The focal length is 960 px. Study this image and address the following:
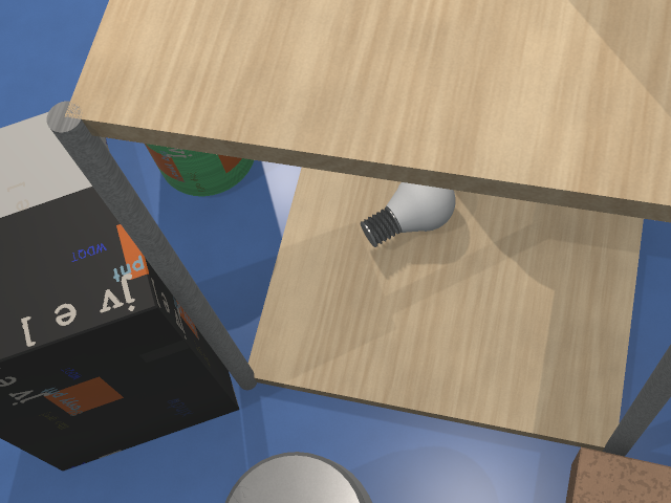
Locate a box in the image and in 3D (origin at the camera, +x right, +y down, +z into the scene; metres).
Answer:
(56, 334), at (-0.110, 0.033, 0.377)

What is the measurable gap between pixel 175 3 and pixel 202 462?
29.2 cm

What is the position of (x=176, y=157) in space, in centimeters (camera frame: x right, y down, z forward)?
(-8.8, -5.2, 53.1)

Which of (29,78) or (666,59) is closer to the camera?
(666,59)

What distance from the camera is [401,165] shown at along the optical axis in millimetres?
261

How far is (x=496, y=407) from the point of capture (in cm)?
49.9

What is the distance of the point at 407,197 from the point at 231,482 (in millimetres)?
178

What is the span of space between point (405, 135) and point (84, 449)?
1.013 ft

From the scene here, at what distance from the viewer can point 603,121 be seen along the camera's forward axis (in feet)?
0.850

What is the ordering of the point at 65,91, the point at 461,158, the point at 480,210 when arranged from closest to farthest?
the point at 461,158
the point at 480,210
the point at 65,91

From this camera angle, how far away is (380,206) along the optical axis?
55.3 cm

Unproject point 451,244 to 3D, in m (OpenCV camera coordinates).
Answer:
(0.065, -0.004, 0.538)

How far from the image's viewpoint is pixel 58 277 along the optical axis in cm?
38.8

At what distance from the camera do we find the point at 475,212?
21.45 inches

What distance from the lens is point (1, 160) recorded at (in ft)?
1.874

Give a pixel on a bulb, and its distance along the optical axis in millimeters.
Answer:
(410, 212), 519 millimeters

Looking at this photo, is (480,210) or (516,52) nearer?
(516,52)

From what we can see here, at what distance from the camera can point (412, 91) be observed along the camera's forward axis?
0.270 m

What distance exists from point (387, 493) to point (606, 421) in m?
0.117
